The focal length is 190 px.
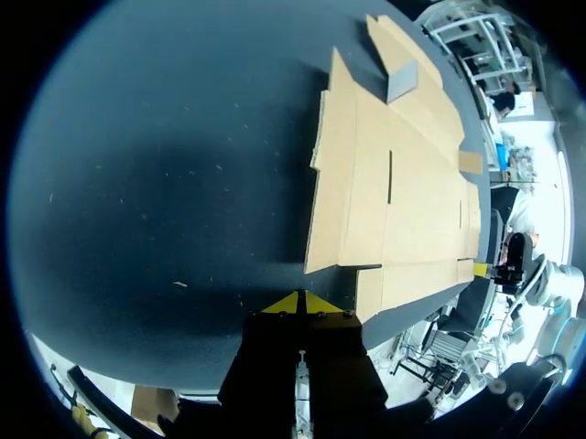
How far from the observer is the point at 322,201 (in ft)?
0.28

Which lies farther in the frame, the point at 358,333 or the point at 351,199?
the point at 351,199

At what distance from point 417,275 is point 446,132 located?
0.707 ft

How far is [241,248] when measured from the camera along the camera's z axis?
0.298 ft

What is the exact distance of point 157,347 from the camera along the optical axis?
6.9 cm

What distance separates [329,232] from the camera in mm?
97

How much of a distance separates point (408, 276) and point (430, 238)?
5.6 centimetres

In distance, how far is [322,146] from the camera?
7.9 cm

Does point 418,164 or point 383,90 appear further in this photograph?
point 418,164

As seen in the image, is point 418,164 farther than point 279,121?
Yes

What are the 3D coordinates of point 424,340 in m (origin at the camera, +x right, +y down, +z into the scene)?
(1.031, 0.965, 1.159)

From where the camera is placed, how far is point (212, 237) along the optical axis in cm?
8.4

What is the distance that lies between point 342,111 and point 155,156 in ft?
0.34

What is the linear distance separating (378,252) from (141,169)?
0.16 m

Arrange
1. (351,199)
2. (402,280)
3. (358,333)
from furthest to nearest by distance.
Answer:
(402,280) → (351,199) → (358,333)

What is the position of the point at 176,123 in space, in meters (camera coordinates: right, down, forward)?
(-0.062, -0.051, 0.071)

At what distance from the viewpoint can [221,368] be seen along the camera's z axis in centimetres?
8.6

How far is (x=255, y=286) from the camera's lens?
9.5 centimetres

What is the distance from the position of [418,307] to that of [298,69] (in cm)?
25.5

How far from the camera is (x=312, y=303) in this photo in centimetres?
9.0

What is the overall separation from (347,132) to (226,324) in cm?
13.0

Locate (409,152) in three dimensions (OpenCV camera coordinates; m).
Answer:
(0.100, -0.069, 0.149)

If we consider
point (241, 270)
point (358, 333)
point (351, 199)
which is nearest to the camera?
point (358, 333)
